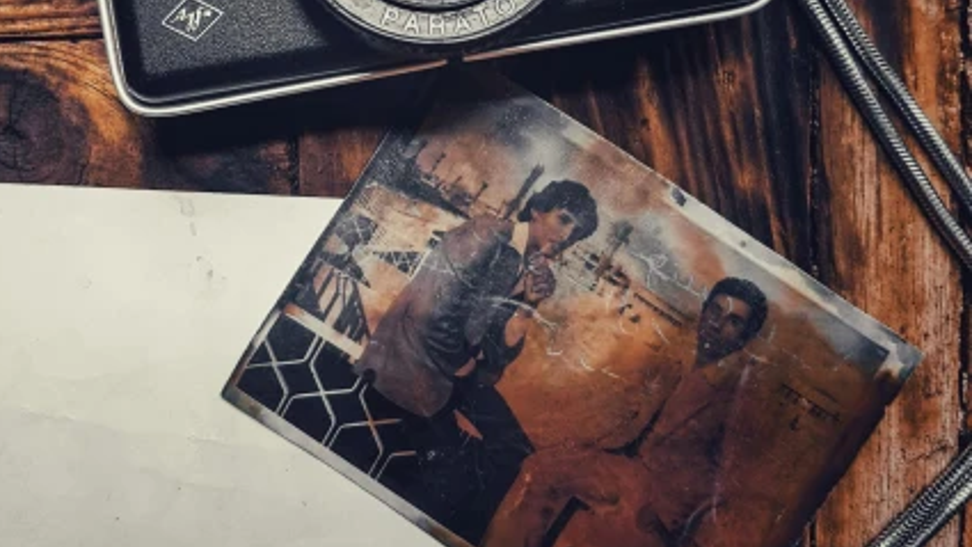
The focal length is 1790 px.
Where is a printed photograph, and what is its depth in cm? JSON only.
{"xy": [570, 376], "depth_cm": 31.9}
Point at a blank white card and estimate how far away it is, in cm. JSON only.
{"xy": [152, 479], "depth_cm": 32.2}
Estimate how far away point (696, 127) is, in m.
0.32
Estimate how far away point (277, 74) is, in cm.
29.4
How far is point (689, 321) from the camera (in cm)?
31.8
